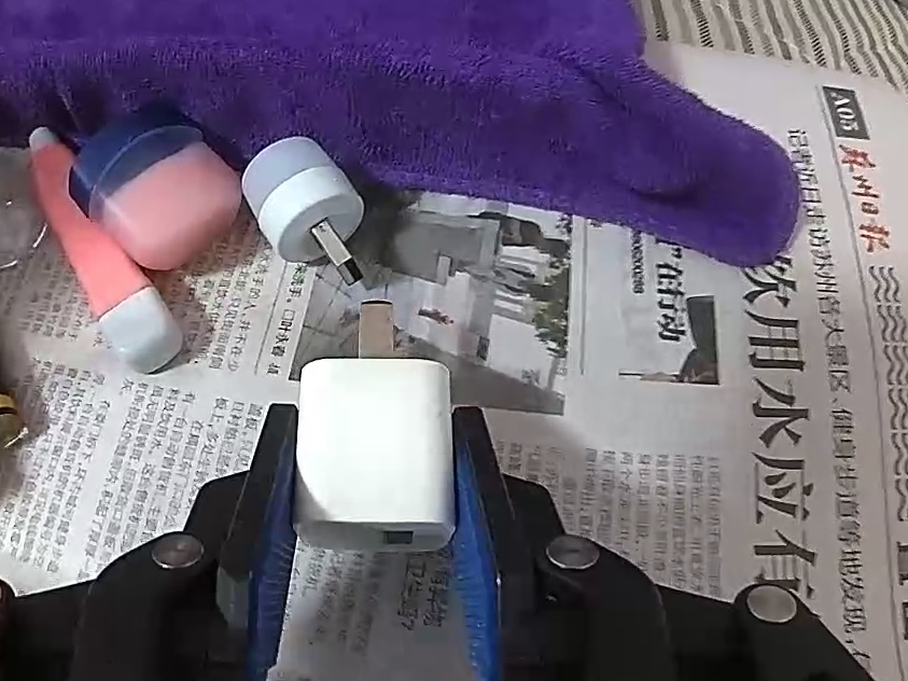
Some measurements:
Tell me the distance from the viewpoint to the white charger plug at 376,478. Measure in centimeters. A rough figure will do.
10 centimetres
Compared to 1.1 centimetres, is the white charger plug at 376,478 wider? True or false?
true
